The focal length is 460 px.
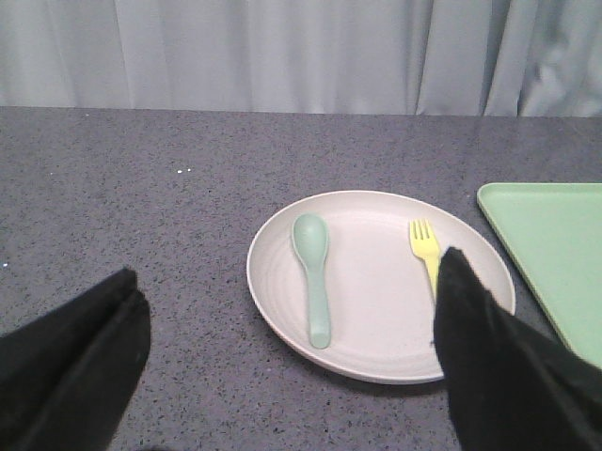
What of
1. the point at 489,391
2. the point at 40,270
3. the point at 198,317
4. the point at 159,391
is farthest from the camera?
the point at 40,270

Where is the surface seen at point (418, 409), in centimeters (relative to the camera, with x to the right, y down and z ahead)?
(8.2, 14.4, 32.6)

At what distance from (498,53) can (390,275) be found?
1.432 ft

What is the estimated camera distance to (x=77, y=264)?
0.430 metres

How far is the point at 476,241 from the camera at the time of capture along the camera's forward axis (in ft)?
1.441

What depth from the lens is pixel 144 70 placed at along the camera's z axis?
683 mm

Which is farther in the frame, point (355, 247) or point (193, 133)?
point (193, 133)

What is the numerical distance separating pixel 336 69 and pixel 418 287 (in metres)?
0.394

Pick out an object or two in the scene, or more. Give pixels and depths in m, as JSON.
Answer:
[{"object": "matte cream plate", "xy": [376, 348], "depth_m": 0.366}, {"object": "tiny slick yellow fork", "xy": [425, 249], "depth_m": 0.450}, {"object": "pale green spoon", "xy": [316, 272], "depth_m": 0.414}]

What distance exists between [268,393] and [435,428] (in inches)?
4.60

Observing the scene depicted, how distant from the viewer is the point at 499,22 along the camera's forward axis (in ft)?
2.160

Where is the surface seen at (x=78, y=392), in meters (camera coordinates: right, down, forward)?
(-0.036, 0.030, 0.075)

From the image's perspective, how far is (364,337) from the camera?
37.4cm

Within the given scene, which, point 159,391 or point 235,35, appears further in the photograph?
point 235,35

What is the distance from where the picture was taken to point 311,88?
709 millimetres

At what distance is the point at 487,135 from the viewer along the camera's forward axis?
27.01 inches

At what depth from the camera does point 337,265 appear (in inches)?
17.22

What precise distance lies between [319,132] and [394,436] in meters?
0.449
